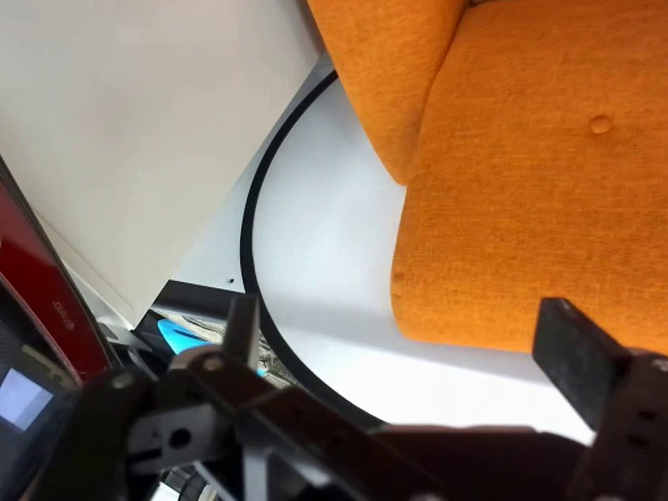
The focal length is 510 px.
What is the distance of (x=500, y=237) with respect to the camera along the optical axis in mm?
533

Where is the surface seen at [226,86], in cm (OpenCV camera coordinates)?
(-14.6, -22.3, 68.7)

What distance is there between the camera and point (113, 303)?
0.610 meters

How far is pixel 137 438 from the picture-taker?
97 millimetres

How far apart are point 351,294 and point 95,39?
1.540ft

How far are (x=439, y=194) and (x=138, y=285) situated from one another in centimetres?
38.8

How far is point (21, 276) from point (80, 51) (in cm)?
24.1

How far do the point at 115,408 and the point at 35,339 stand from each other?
1.349 feet

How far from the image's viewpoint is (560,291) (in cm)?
50.1

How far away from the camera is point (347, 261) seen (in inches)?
30.94

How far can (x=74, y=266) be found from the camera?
21.40 inches

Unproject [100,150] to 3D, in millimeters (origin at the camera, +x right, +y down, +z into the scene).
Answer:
(-250, -107, 535)

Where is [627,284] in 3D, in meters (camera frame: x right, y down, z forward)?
(0.261, 0.030, 0.471)

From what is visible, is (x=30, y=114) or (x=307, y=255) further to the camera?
(x=307, y=255)

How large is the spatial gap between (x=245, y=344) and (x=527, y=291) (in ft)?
1.476

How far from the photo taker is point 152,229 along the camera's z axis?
0.636 m

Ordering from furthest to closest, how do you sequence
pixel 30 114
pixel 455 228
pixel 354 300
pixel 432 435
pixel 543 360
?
pixel 354 300 → pixel 455 228 → pixel 30 114 → pixel 543 360 → pixel 432 435

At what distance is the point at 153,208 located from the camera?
62.8cm

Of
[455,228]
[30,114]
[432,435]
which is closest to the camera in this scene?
[432,435]

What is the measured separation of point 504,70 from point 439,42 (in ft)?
0.298

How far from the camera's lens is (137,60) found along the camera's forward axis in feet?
1.796

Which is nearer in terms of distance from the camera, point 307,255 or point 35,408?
point 35,408
